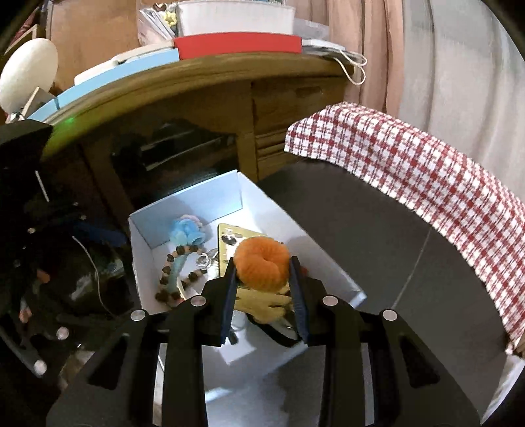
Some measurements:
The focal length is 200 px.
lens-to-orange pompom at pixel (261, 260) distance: 4 inches
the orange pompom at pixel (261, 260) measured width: 1 inch
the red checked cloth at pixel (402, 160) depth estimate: 11 inches
